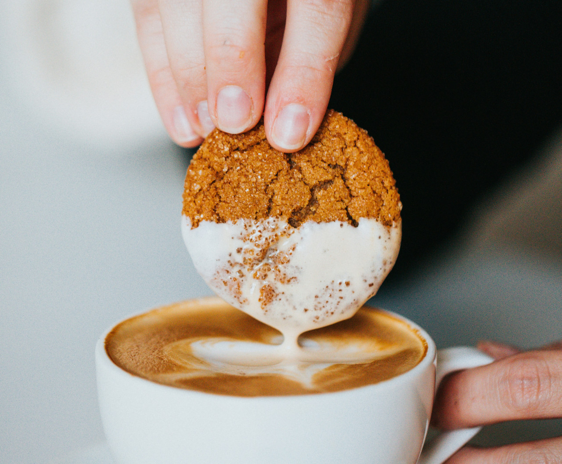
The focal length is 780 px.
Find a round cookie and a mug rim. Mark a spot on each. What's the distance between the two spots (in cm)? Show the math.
Round cookie: at (293, 224), depth: about 22.1 cm
Mug rim: at (188, 391), depth: about 19.4 cm
Gap across the image: about 5.0 cm
Depth gap = 22.1 - 19.4 = 2.7 cm
Total distance = sqrt(gap across the image^2 + depth gap^2) = sqrt(5.0^2 + 2.7^2) = 5.7 cm
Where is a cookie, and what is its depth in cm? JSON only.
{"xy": [292, 179], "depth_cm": 22.1}
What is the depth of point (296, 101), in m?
0.22
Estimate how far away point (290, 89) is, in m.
0.22
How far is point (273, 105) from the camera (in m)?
0.22
